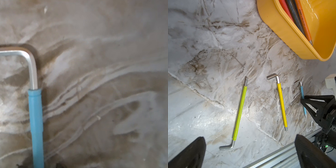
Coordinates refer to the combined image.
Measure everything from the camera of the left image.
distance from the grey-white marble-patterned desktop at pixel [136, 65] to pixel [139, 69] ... 0.1 in.
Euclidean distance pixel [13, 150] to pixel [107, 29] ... 3.3 in.
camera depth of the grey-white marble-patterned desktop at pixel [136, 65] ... 3.7 in.
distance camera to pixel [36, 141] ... 3.3 in.
